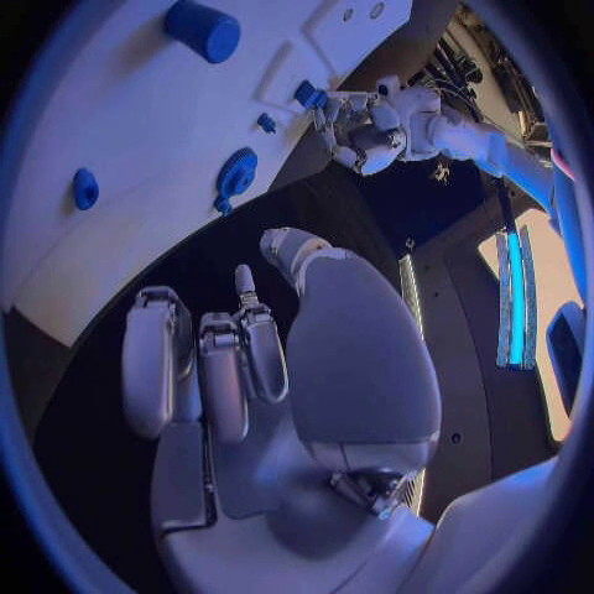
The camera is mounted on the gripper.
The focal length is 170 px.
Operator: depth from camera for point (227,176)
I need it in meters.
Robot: 0.168
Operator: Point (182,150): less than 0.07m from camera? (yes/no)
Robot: No.
